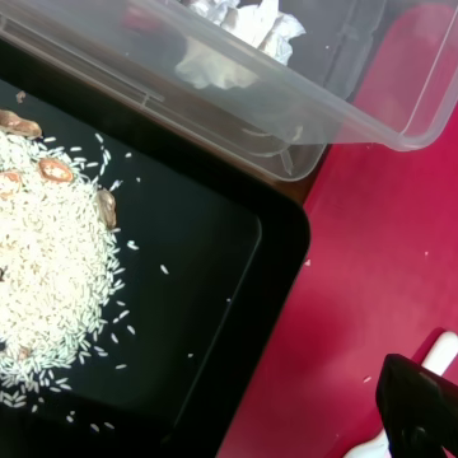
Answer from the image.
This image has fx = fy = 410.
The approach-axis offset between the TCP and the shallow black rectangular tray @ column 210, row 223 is six inches.
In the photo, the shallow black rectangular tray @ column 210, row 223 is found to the right of the gripper.
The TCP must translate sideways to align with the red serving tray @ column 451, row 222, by eight inches to the right.
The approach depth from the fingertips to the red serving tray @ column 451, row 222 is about nine inches.
